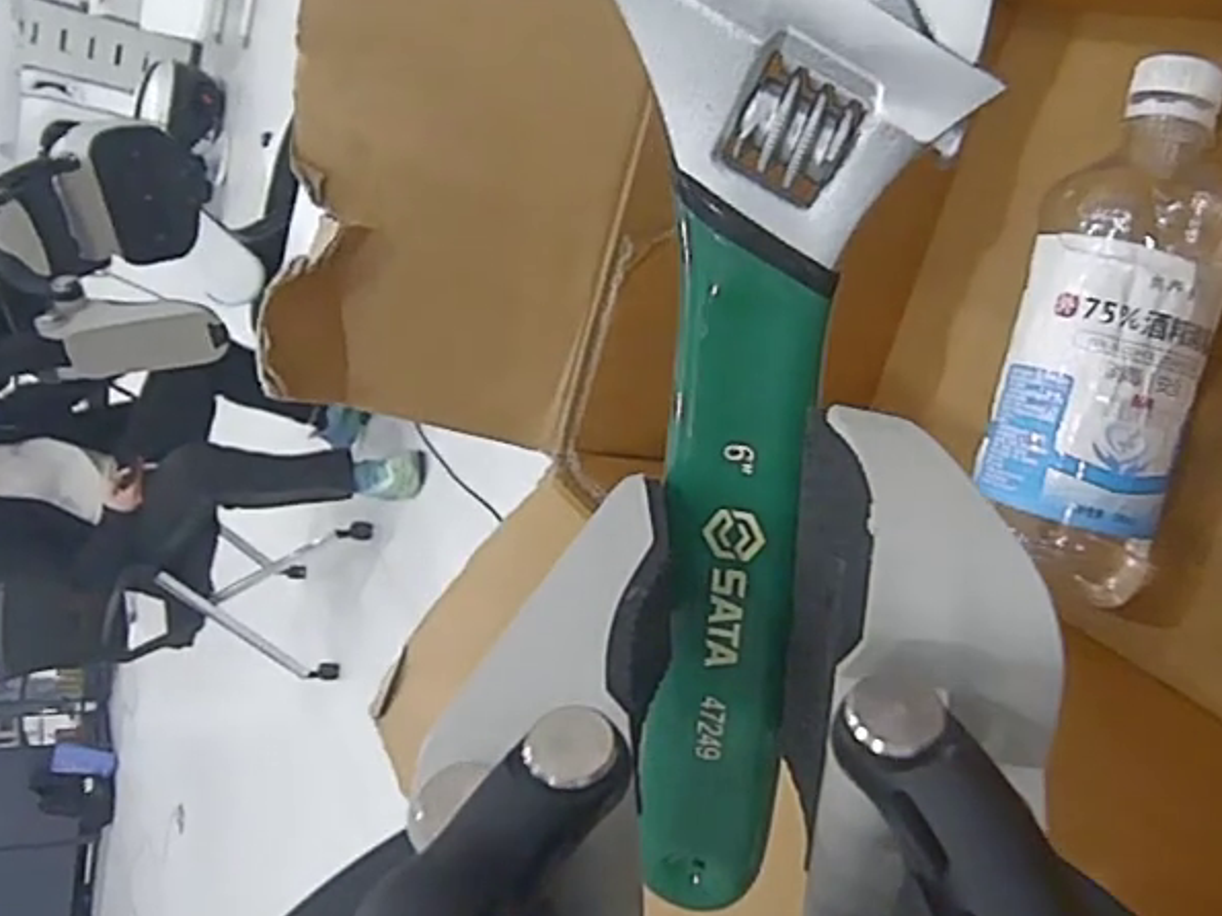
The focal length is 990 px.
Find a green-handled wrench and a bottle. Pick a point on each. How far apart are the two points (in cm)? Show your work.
Green-handled wrench: pixel (795, 85), depth ≈ 10.0 cm
Bottle: pixel (1142, 237), depth ≈ 30.8 cm
Difference across the image ≈ 12.7 cm
Depth difference = 30.8 − 10.0 = 20.8 cm
Distance = √(difference across the image² + depth difference²) = √(12.7² + 20.8²) = 24.4 cm
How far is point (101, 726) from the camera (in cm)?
451.4
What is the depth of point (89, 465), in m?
2.083
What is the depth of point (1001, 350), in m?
0.411
